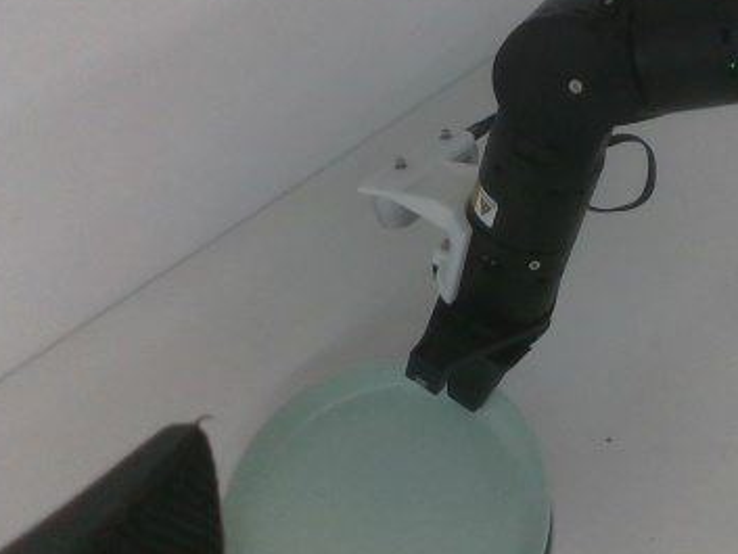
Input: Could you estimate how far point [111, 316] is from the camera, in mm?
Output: About 726 millimetres.
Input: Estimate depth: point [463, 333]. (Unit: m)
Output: About 0.480 metres.
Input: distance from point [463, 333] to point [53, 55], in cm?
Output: About 30.3 centimetres.
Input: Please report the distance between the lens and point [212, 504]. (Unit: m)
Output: About 0.119 metres.
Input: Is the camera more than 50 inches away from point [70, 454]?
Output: No.
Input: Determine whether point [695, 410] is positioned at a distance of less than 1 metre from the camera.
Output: Yes.
